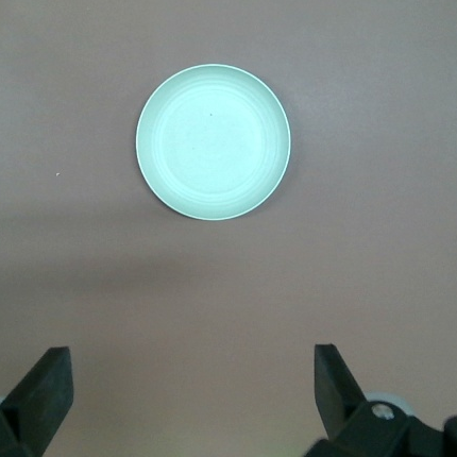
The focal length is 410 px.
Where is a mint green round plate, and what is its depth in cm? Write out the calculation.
Location: (213, 141)
Opposite edges: (213, 64), (213, 220)
Size in pixels = 220 - 64 = 156 px
Actual size: about 22.8 cm
Depth = focal length * actual size / size in pixels = 410 * 22.8 / 156 = 59.9 cm
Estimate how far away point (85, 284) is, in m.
0.648
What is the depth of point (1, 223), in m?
0.634
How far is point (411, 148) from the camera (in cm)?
62.3
